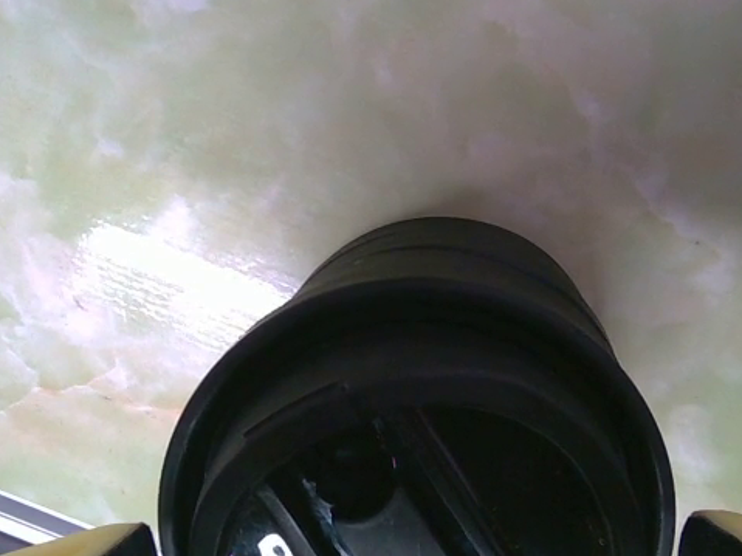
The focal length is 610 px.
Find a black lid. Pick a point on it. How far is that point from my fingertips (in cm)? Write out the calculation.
Where the fingertips would meet: pixel (418, 545), depth ≈ 9.3 cm
Black lid: pixel (419, 477), depth ≈ 8.6 cm
Ahead = object depth − fingertip depth = 8.6 − 9.3 = -0.7 cm
Right of the fingertips ≈ 0.0 cm
Down from the fingertips ≈ -1.2 cm
Total distance = √(ahead² + right² + down²) = √((-0.7)² + 0.0² + (-1.2)²) = 1.4 cm
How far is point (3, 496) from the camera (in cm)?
20.3
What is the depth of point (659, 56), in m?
0.141
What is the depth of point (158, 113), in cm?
15.7
